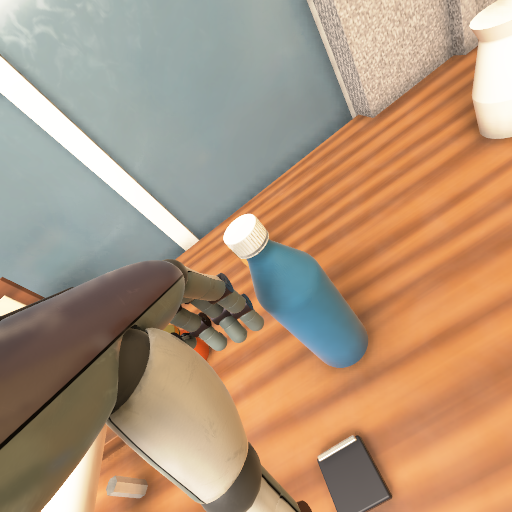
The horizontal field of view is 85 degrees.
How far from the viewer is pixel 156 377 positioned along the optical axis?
0.074 meters

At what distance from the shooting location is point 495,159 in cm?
38.0

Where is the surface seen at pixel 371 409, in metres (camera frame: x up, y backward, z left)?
(-0.159, -0.286, -0.119)

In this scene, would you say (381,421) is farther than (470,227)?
No

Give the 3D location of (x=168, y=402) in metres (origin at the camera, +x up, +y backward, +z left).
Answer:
(-0.039, -0.074, 0.023)

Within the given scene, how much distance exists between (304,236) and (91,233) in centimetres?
52.7

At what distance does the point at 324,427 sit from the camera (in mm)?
300

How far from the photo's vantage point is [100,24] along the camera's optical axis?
48.6 centimetres

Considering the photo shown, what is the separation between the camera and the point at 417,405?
0.874 feet

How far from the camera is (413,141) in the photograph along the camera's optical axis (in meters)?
0.496

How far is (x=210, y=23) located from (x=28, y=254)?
0.656 metres

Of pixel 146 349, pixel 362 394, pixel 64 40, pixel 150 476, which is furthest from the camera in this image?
pixel 64 40

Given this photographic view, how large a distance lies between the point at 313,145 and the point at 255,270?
0.585m

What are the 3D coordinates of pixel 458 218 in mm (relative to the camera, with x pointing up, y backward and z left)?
(49, -358, -263)

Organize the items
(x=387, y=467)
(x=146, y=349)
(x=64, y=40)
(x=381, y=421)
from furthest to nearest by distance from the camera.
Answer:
(x=64, y=40)
(x=381, y=421)
(x=387, y=467)
(x=146, y=349)

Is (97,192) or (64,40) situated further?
(97,192)

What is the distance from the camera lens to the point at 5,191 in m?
0.586

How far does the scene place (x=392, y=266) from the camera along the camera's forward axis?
0.370 metres

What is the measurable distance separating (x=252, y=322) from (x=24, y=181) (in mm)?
650

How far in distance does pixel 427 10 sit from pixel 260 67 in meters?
0.331

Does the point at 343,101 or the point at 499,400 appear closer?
the point at 499,400

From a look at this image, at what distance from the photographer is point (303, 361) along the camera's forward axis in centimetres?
36.0

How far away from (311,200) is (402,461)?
432 mm
